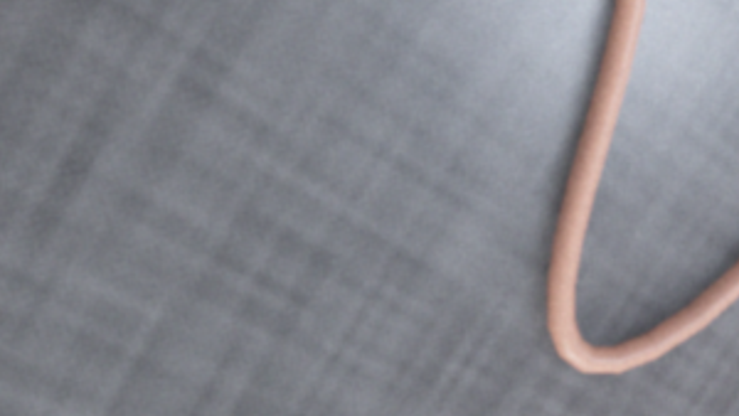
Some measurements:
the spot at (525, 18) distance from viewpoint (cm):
21.6
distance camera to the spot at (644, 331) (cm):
24.6
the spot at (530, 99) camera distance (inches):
8.7
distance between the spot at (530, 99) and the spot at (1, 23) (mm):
98
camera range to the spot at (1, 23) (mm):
183
